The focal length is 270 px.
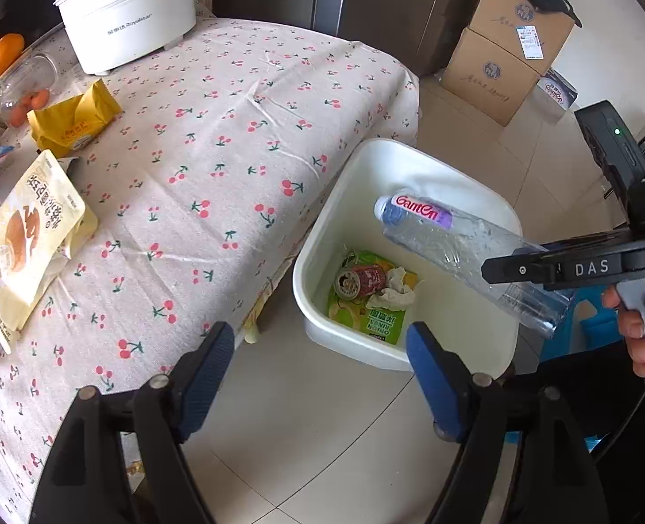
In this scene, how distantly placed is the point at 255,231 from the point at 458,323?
294mm

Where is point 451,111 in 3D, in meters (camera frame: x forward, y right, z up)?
(0.780, 0.461, 0.531)

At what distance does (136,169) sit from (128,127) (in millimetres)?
74

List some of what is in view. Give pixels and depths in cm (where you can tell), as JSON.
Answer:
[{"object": "bin", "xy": [477, 331], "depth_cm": 26.9}, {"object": "white cooker", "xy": [127, 21]}, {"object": "cream snack bag", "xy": [25, 238]}, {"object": "cherry-print table", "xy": [207, 145], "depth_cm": 19.2}, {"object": "bottle", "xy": [455, 247], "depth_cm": 20.9}, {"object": "red can", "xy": [360, 280], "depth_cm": 44.8}]

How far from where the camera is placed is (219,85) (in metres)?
0.23

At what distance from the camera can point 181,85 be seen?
0.23 metres

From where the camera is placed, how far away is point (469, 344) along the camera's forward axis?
270 millimetres

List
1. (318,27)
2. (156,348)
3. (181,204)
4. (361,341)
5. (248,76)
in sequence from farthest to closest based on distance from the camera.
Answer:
(318,27)
(248,76)
(361,341)
(181,204)
(156,348)

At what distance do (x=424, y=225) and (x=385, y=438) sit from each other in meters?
0.38

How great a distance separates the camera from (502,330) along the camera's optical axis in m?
0.22

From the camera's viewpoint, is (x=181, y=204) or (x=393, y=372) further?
(x=393, y=372)

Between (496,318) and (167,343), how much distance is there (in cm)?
29.7

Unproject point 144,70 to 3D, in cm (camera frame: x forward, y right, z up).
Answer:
(24.2, -24.3, 26.2)

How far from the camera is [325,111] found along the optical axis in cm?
21.8

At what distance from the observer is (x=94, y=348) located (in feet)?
0.40

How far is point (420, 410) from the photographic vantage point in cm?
42.1

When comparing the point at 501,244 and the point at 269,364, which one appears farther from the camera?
the point at 269,364

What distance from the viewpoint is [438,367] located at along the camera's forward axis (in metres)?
0.08
